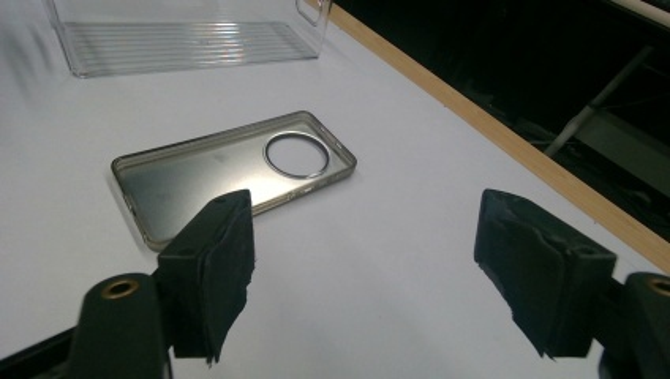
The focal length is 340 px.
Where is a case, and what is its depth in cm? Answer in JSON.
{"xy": [229, 172], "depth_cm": 25.7}
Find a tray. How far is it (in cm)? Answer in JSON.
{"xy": [190, 37], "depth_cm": 37.1}
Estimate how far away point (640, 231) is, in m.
0.38
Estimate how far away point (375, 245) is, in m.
0.25
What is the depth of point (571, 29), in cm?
126.4
